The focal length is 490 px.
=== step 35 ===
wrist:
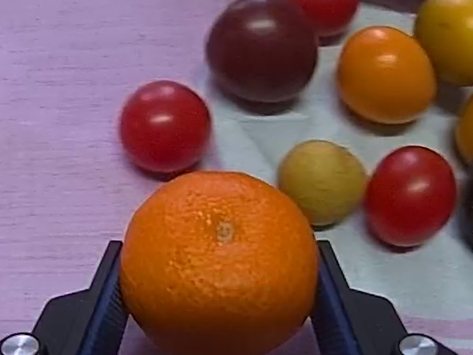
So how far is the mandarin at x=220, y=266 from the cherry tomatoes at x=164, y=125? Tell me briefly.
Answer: About 5.7 centimetres apart.
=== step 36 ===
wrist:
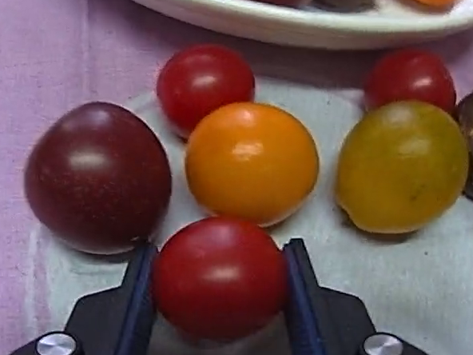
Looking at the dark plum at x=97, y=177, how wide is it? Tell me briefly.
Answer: 3.8 centimetres wide.
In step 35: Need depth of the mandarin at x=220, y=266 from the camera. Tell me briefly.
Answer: Around 9.2 centimetres.
